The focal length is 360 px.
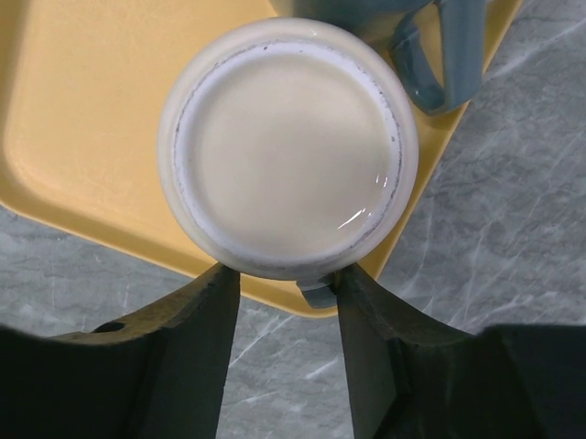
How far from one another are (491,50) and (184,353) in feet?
0.613

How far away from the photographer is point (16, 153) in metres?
0.186

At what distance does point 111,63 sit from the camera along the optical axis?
17.7 cm

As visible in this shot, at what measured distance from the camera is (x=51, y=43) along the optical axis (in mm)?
173

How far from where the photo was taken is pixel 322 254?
0.380ft

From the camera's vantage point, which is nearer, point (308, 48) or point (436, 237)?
point (308, 48)

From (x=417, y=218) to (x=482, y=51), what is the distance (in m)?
0.101

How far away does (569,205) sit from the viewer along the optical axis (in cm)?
21.0

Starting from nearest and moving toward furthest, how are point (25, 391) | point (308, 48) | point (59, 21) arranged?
point (25, 391) < point (308, 48) < point (59, 21)

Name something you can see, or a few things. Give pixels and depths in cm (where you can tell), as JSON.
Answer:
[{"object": "blue-grey mug", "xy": [439, 55]}, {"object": "upside-down cream mug", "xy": [288, 151], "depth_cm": 11.2}, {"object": "yellow tray", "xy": [83, 137], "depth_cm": 18.6}]

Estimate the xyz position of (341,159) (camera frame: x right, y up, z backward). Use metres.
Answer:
(0.013, 0.018, -0.112)

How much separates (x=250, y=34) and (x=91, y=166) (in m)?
0.133

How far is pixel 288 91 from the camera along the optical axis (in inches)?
4.24

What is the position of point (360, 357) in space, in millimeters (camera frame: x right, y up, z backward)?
(15, -34, -88)

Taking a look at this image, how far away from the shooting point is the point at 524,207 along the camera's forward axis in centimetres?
20.9

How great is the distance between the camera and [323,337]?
22.8 cm

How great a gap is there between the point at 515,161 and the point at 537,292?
88mm
